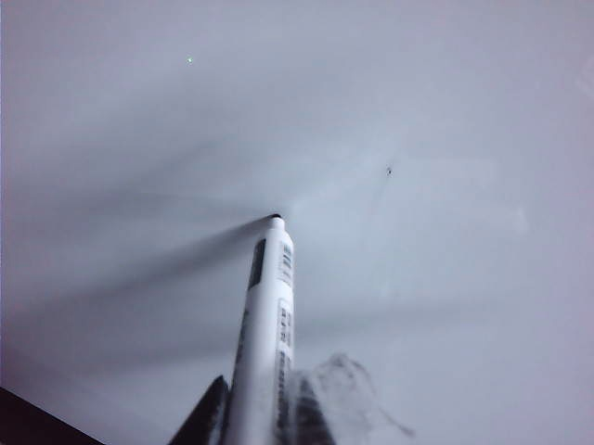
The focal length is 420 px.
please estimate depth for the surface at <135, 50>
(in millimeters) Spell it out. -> one hundred seventy-three millimetres
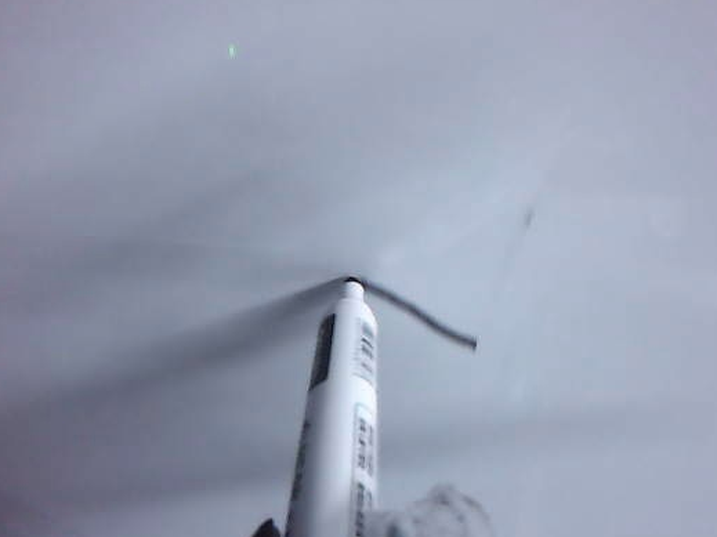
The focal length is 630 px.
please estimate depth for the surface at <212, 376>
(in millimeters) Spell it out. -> two hundred forty millimetres
